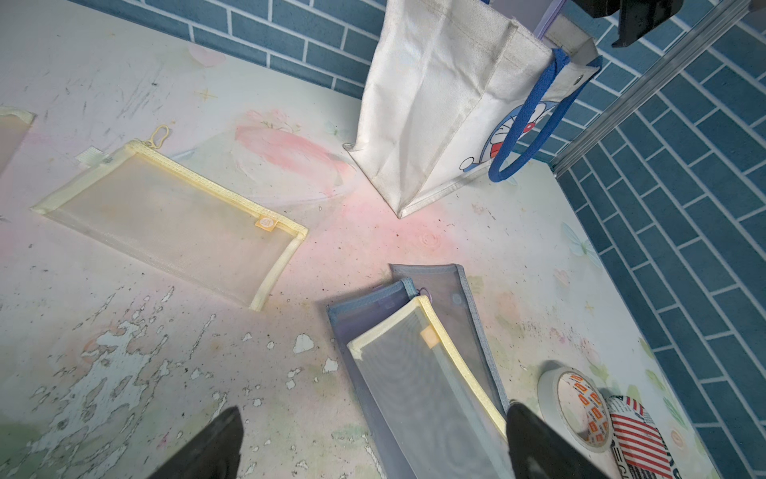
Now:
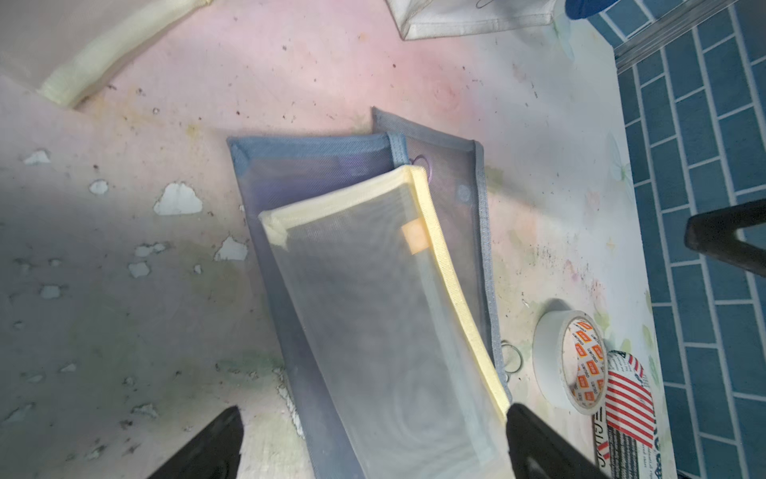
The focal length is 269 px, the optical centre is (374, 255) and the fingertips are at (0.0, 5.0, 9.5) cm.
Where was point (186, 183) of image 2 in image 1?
[305, 333]
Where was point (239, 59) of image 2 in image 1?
[320, 261]
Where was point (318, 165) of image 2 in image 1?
[368, 308]
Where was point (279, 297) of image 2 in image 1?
[361, 389]
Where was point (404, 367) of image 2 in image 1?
[439, 423]
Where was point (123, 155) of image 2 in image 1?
[278, 326]
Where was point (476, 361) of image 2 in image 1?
[492, 417]
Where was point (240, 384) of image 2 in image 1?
[345, 446]
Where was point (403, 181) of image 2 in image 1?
[416, 305]
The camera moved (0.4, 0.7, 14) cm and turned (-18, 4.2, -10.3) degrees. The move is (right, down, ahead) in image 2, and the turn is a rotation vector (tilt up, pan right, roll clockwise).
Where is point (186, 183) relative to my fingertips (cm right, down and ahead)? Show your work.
Same point in image 1: (305, 333)
Lens distortion: small
Without the rotation = (305, 333) rotated by (18, -4.2, 10.3) degrees = (281, 232)
Disparity in x = 281 - 186 = 95 px
Pixels from centre = 281 - 374 = -93 px
Depth = (focal length × move right - pixels from centre × move ahead) / disparity = (269 × 0.4 - (-93) × 14) / 95 = (107.6 - (-1302)) / 95 = 1409.6 / 95 = 14.8 cm
Right of the camera ≈ -10.4 cm
Down from the camera ≈ -3.7 cm
From the fingertips = (right, down, depth) - fingertips = (-10.4, -3.7, 14.8) - (0.0, 5.0, 9.5) = (-10.4, -8.7, 5.3) cm
Between the fingers? no
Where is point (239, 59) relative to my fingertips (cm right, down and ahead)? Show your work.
Same point in image 1: (320, 261)
Lens distortion: small, but non-square pixels can throw off triangulation
Estimated depth ≈ 16.9 cm
Right of the camera ≈ -8.5 cm
Down from the camera ≈ -11.6 cm
From the fingertips = (right, down, depth) - fingertips = (-8.5, -11.6, 16.9) - (0.0, 5.0, 9.5) = (-8.5, -16.6, 7.4) cm
Between the fingers? no
